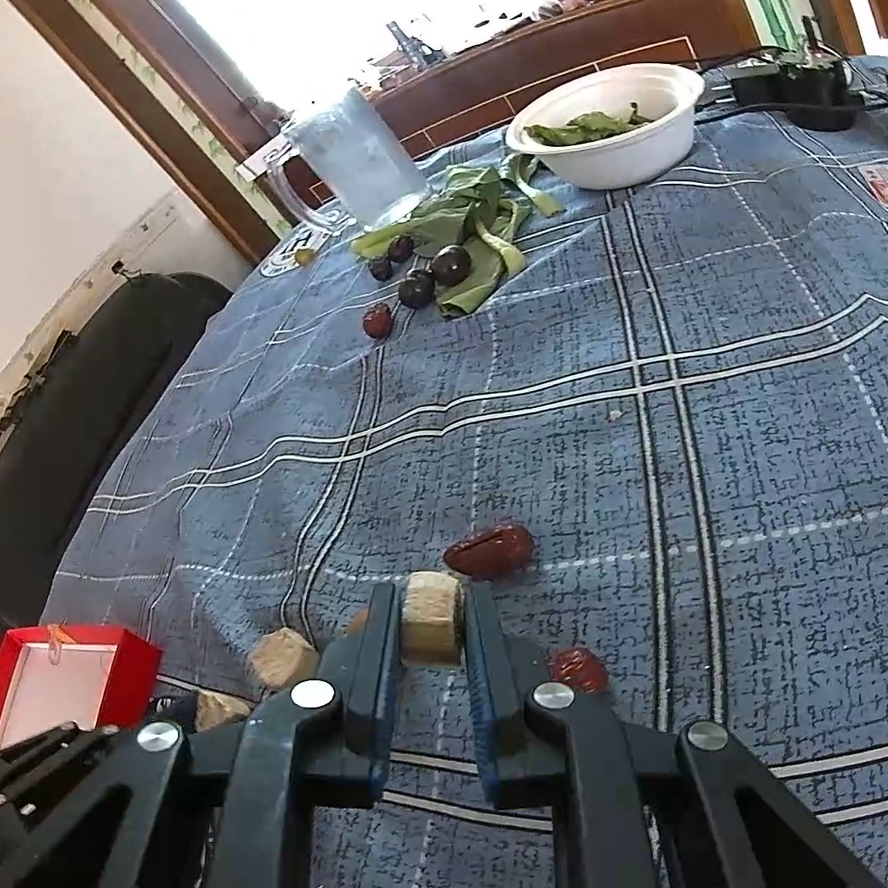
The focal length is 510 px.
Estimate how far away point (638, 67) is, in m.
0.267
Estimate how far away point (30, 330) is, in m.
1.046
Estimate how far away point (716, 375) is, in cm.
16.8
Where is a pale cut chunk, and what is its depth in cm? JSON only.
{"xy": [432, 620], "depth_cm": 11.1}
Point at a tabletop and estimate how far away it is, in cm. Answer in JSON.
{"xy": [803, 441], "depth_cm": 13.3}
